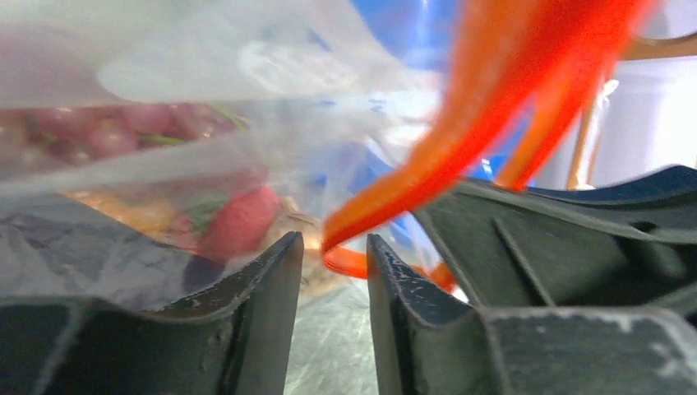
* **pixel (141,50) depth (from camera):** 207 millimetres
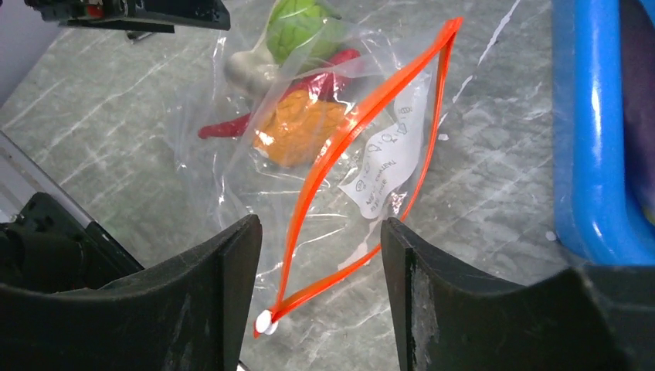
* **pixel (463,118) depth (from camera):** 290 millimetres
